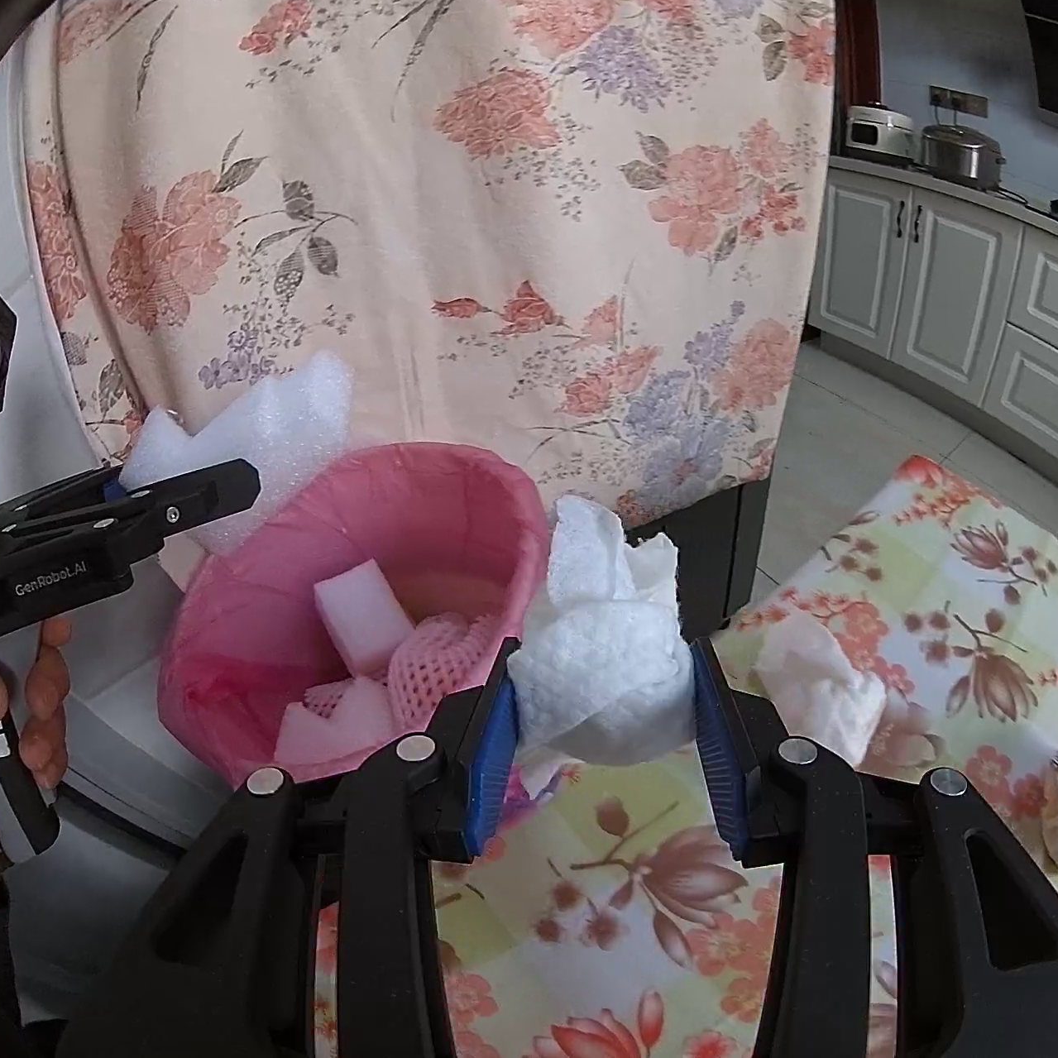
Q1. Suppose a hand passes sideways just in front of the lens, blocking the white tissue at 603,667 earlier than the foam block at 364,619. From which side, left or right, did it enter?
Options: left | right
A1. right

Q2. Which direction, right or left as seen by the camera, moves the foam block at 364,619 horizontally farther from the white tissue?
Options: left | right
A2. left

